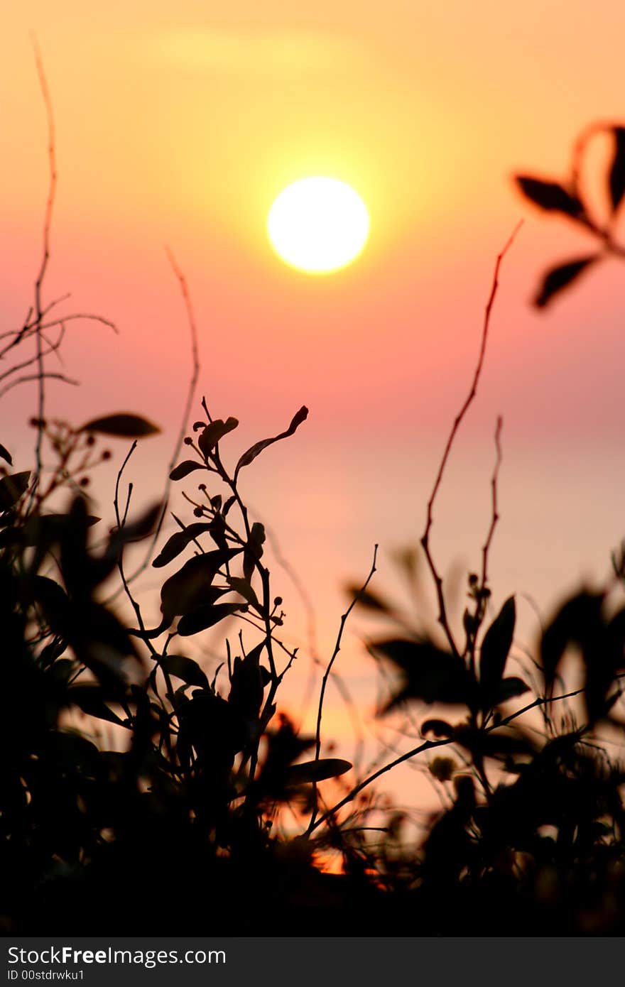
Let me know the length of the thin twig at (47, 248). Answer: 25.0 centimeters or so.
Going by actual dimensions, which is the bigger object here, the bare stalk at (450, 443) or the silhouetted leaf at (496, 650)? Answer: That would be the bare stalk.
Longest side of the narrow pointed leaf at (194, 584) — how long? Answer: I'd say 5.4 centimeters.
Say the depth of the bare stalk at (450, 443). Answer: Maybe 71.8 centimeters.
